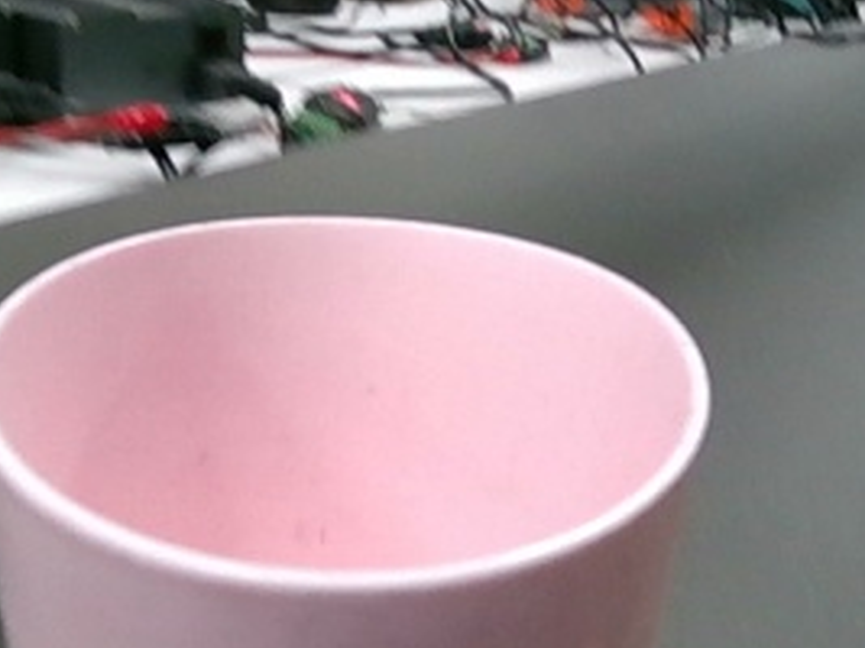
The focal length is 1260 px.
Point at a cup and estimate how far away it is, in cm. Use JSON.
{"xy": [332, 481], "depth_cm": 15.7}
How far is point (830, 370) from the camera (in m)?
0.377
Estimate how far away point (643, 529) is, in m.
0.100
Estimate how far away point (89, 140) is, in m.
0.560
